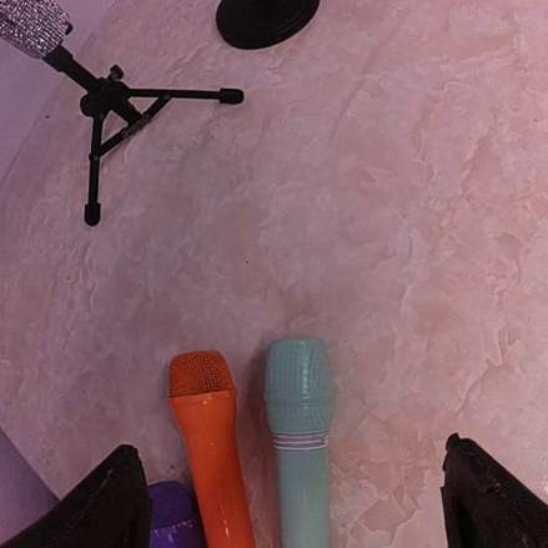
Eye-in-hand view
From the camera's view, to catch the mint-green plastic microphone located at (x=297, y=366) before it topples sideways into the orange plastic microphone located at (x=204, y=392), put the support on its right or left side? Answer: left
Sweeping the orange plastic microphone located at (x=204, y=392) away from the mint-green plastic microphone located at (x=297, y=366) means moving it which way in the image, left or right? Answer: left
